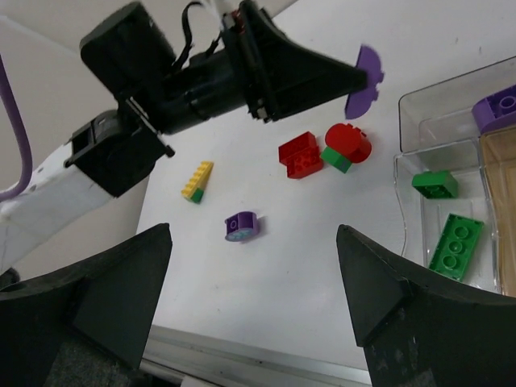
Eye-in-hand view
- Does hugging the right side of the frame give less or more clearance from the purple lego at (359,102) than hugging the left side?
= less
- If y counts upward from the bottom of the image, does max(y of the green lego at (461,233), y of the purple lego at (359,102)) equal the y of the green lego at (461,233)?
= no
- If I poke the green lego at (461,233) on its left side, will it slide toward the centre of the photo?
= no
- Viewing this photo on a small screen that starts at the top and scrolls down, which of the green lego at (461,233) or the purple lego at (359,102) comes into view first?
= the purple lego
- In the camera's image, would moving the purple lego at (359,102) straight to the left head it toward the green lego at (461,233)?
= no
